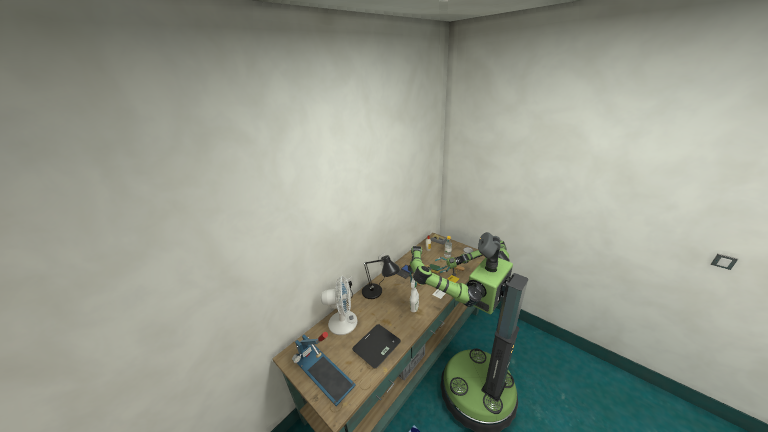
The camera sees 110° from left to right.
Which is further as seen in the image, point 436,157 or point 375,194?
point 436,157

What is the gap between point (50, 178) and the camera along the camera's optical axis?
35.06 inches

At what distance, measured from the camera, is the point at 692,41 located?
4.747 feet

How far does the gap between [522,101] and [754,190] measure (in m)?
1.35

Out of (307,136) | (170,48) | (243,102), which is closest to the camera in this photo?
(170,48)

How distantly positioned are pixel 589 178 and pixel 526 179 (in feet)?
1.40

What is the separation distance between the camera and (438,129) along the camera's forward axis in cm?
253.0

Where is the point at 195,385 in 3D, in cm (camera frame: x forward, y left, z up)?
(146.6, 100.7, -90.5)

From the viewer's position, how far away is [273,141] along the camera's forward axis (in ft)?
4.61

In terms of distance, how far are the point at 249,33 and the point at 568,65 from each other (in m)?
1.93

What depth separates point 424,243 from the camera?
9.236 feet

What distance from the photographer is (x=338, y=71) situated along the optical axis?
5.161ft

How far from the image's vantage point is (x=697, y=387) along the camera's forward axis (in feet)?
6.76

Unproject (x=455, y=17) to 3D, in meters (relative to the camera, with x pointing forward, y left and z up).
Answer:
(2.013, -0.525, 1.456)

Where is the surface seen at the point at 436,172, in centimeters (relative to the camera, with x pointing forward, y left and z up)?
(272.4, -52.1, 43.2)

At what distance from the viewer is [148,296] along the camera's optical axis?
1.19 meters

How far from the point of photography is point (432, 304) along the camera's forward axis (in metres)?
2.10

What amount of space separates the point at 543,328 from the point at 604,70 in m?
2.28

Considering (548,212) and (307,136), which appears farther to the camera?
(548,212)

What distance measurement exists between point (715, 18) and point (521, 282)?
163.4cm

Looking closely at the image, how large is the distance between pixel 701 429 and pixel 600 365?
2.040ft

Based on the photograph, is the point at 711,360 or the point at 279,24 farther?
the point at 711,360

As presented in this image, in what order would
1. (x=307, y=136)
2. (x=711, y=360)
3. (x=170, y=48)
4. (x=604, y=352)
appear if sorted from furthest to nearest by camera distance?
1. (x=604, y=352)
2. (x=711, y=360)
3. (x=307, y=136)
4. (x=170, y=48)
